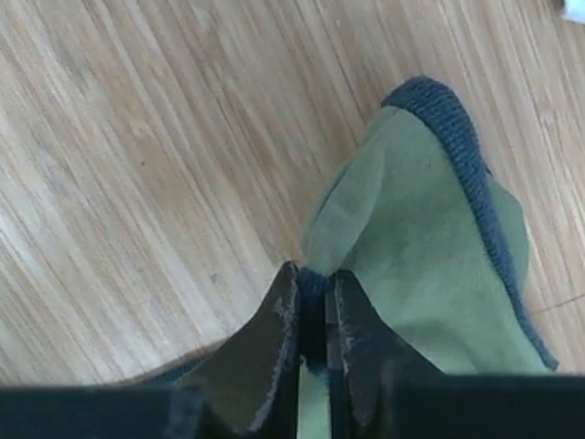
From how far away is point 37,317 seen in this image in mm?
178

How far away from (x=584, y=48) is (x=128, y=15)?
0.127 metres

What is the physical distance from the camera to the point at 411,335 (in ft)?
0.622

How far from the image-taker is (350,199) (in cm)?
16.7

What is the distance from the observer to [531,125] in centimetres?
18.7

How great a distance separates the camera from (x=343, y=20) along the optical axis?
16.9 centimetres

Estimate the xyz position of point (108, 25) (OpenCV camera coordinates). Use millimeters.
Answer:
(-45, -47, 160)

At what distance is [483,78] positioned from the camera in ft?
0.591

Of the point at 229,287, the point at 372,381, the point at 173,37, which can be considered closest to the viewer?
the point at 372,381

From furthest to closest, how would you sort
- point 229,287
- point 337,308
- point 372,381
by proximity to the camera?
point 229,287, point 337,308, point 372,381

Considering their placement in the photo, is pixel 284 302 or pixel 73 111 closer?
pixel 284 302

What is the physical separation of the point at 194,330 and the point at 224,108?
0.063 meters

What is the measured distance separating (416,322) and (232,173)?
6.8 cm

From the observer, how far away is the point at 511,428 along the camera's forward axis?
3.2cm

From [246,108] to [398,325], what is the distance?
75mm

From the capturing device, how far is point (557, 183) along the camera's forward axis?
7.64 inches

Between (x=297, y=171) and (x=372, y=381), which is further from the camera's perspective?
(x=297, y=171)

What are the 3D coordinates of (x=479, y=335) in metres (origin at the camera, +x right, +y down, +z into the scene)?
(0.057, 0.035, 0.197)

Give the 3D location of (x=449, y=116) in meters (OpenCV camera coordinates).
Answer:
(0.043, -0.028, 0.175)

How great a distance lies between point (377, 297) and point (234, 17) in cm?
8.4

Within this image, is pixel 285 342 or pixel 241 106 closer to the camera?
pixel 285 342

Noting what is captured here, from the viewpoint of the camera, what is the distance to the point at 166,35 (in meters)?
0.163
